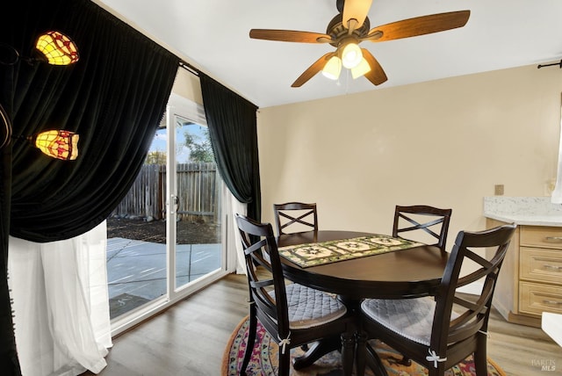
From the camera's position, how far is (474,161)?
8.41ft

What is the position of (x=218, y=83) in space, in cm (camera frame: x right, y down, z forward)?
(-72, -120, 265)

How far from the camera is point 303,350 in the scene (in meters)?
1.69

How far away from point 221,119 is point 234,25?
106 cm

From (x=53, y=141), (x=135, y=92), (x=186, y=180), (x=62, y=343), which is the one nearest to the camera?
(x=53, y=141)

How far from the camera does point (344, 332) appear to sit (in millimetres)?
1278

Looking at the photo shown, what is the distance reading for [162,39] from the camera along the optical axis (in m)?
1.98

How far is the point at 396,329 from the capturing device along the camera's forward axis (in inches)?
45.4

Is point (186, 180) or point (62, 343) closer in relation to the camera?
point (62, 343)

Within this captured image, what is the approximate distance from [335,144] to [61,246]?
2887mm

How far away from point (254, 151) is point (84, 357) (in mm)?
2619

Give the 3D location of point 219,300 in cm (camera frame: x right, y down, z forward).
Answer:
(-64, 117, 244)

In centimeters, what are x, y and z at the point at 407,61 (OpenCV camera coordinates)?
(126, -127, 232)

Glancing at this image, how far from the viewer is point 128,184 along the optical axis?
1.67 meters

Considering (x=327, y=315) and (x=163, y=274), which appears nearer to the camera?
(x=327, y=315)

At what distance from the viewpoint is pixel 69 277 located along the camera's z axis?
1.42 m

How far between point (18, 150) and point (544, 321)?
2.14 meters

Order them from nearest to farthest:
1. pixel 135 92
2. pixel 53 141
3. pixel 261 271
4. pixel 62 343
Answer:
pixel 53 141, pixel 62 343, pixel 135 92, pixel 261 271

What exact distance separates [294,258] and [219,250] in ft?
6.75

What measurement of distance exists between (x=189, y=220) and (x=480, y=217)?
324 cm

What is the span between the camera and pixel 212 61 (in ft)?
7.73

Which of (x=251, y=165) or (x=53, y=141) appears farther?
(x=251, y=165)

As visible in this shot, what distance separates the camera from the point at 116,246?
9.63ft
